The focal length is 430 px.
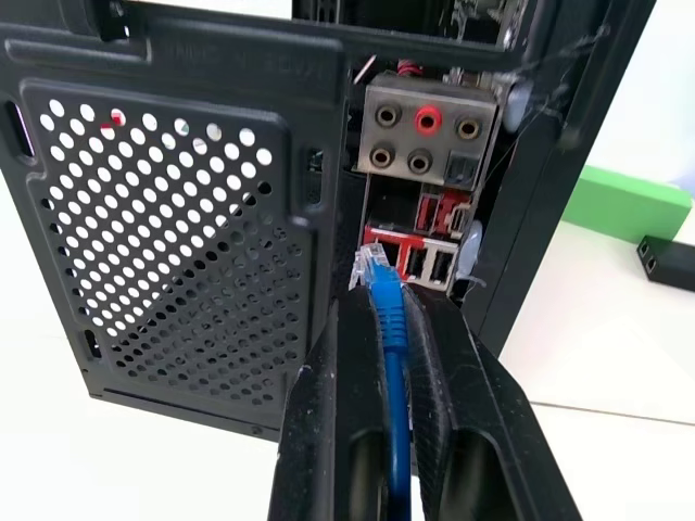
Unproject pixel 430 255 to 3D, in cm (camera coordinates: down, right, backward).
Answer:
(-0.2, 3.1, -14.9)

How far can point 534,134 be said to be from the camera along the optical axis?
11.8cm

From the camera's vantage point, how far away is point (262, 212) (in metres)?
0.15

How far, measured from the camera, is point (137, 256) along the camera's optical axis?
0.552 feet

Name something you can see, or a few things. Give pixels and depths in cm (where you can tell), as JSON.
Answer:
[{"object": "red USB-style ports", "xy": [418, 255], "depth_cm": 15.0}, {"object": "blue ethernet cable", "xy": [391, 358]}]

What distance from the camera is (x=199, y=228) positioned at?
155 mm

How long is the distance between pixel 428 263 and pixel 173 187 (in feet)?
0.30

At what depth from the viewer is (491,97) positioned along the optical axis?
0.400ft

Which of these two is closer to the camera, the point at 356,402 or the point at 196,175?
the point at 356,402

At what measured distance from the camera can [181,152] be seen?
0.14 metres

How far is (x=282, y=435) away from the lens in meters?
0.06

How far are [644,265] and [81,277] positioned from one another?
1.500 feet

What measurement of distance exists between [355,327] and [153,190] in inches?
4.25

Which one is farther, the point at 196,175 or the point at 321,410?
the point at 196,175

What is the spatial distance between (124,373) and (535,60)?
218 millimetres

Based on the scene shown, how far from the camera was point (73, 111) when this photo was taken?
5.37 inches

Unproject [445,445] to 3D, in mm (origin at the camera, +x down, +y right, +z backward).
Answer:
(25, 14, -58)

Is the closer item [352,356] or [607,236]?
[352,356]
